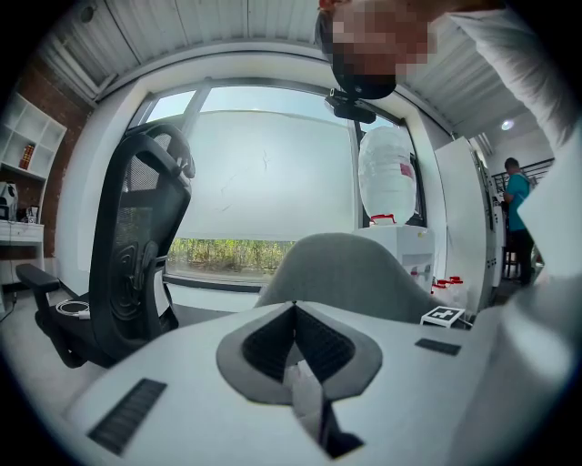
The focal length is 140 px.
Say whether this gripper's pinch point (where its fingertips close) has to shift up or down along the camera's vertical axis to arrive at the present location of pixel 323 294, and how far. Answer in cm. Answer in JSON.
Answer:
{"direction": "down", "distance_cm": 7.3}

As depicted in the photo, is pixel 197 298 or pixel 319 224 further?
pixel 319 224

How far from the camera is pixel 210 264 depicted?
0.990m

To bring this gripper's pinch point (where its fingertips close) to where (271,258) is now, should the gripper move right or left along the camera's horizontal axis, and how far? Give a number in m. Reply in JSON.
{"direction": "left", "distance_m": 0.157}

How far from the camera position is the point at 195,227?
944 mm

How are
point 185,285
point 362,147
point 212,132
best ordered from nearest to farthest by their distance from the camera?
point 362,147, point 185,285, point 212,132

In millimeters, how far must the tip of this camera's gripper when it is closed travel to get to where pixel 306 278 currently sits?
157

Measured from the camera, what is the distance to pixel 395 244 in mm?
394

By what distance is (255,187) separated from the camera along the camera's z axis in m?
1.018

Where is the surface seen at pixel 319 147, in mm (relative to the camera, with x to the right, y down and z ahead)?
(262, -771, 1101)

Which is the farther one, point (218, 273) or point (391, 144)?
point (218, 273)

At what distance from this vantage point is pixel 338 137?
113.4 centimetres

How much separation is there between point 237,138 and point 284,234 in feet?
3.049

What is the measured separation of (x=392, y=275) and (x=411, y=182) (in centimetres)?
47.0

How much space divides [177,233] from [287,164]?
41.83 inches

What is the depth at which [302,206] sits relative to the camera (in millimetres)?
1061

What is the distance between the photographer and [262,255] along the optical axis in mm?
1042

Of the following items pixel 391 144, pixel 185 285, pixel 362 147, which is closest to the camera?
pixel 391 144

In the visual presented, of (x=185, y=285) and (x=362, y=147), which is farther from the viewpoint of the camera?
(x=185, y=285)

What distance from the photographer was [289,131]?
107.1cm

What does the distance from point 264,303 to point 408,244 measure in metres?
0.501

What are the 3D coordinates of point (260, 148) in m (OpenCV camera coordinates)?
(-0.253, -0.714, 1.032)

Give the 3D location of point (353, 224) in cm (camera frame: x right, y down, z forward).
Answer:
(54.1, -7.7, 111.5)

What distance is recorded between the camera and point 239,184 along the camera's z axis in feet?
3.288

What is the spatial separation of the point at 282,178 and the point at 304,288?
0.965 metres

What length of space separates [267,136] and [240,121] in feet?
1.075

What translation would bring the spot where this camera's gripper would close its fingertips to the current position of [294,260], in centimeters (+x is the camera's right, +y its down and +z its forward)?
(-0.1, 0.1, 15.7)
